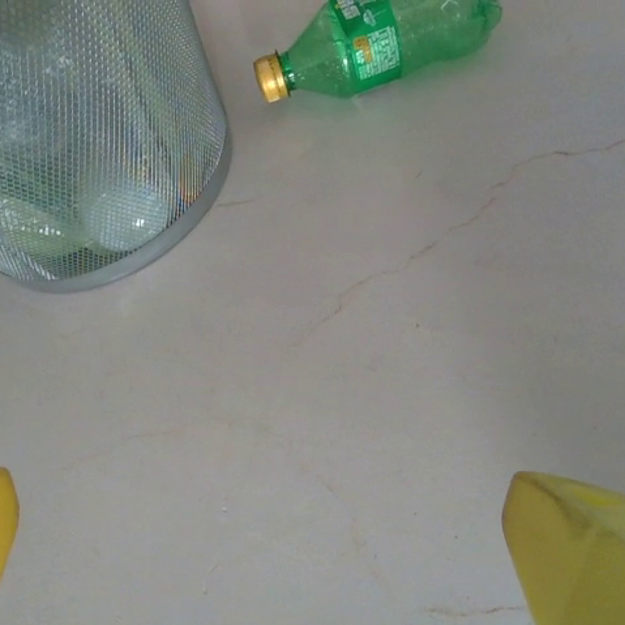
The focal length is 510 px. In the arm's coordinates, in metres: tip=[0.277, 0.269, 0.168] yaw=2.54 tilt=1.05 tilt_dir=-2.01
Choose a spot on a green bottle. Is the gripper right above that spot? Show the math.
Green bottle: at (358, 45)
Where the gripper would land: (357, 575)
Error right in the picture ≈ 0.036 m
Error up in the picture ≈ 0.294 m
Picture right, in the arm's axes = (cos(yaw), sin(yaw)) = (cos(2.54), sin(2.54)) = (-0.824, 0.566)
Picture up, in the arm's axes = (-sin(yaw), cos(yaw)) = (-0.566, -0.824)
Move = error right × picture right + error up × picture up = 0.036 × (-0.824, 0.566) + 0.294 × (-0.566, -0.824) = (-0.196, -0.222) m
Target = tip + move = (0.277, 0.269) + (-0.196, -0.222) = (0.081, 0.047) m
Length of the move = √((-0.196)² + (-0.222)²) = 0.296 m
Lined up (within 0.02 m)? 0.296 ≥ 0.02, so no
